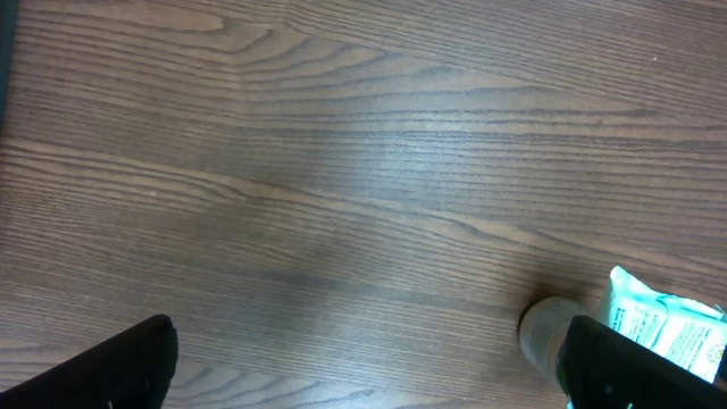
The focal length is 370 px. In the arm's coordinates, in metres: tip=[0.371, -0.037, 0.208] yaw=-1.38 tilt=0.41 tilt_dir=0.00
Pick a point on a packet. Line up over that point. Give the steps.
Packet: at (683, 344)
Spot straight below the gripper: (342, 230)
Error right in the picture ≈ 0.284 m
Error up in the picture ≈ -0.090 m
Picture right, in the arm's axes = (cos(yaw), sin(yaw)) = (cos(-1.38), sin(-1.38)) = (0.190, -0.982)
Picture up, in the arm's axes = (-sin(yaw), cos(yaw)) = (0.982, 0.190)
Move = error right × picture right + error up × picture up = 0.284 × (0.190, -0.982) + (-0.090) × (0.982, 0.190) = (-0.034, -0.296) m
Goal = tip + move = (0.371, -0.037) + (-0.034, -0.296) = (0.337, -0.333) m
Length of the move = √((-0.034)² + (-0.296)²) = 0.298 m
Lined up before moving (within 0.02 m)? 0.298 ≥ 0.02, so no
